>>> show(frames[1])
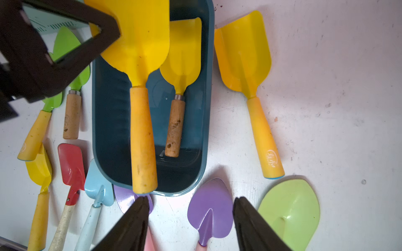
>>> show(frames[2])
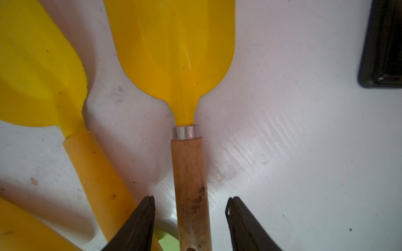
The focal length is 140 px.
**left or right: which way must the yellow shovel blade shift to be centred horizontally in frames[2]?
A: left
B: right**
B

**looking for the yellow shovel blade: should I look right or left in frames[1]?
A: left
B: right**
A

